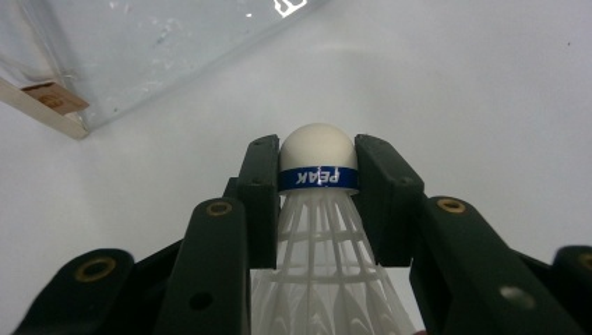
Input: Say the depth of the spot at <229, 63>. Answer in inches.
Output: 8.5 in
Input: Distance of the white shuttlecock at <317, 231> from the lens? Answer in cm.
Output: 9.3 cm
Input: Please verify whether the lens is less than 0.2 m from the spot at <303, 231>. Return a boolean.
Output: True
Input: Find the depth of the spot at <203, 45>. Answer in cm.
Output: 21.8 cm
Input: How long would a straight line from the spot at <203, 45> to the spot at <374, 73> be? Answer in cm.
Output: 12.3 cm
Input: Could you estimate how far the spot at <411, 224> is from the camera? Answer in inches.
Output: 3.2 in
